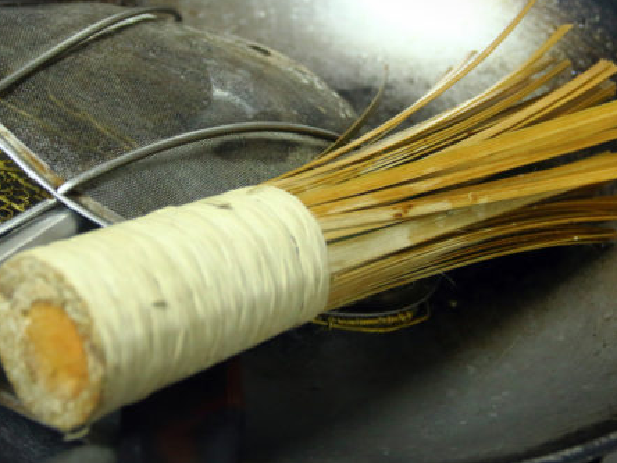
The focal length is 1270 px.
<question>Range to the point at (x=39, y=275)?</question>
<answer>37.5 cm</answer>
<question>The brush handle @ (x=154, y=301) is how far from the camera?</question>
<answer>37.8 cm</answer>
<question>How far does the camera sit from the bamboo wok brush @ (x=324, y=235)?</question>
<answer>43.5 cm</answer>
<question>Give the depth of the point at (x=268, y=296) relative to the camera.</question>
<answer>40.2 cm</answer>
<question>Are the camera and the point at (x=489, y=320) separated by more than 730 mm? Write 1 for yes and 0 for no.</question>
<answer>0</answer>
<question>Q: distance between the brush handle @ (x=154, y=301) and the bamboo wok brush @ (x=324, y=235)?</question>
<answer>8.1 cm</answer>
